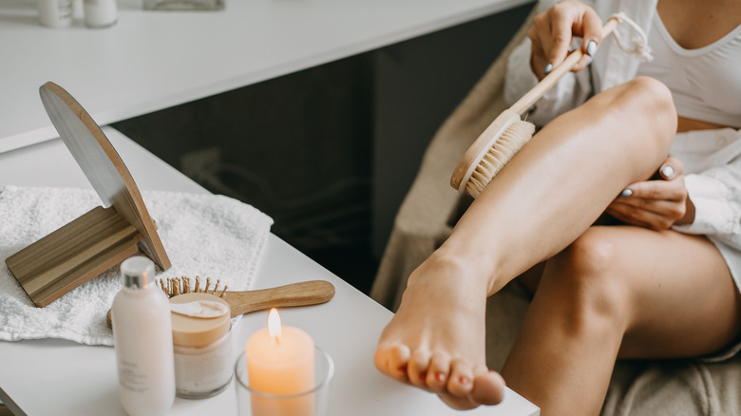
1. is the cream jar seen at x=200, y=345 closer than 2 m to the camera
A. Yes B. No
A.
2. Depth comparison between the wooden hairbrush seen at x=252, y=296 and the spot at x=637, y=208: which is farther?
A. the spot at x=637, y=208 B. the wooden hairbrush seen at x=252, y=296
A.
3. Looking at this photo, is the jar lid farther from the camera than the spot at x=718, y=0?
A. No B. Yes
A.
4. Would the spot at x=168, y=194 be farther from the viewpoint than the spot at x=63, y=15?
A. Yes B. No
B.
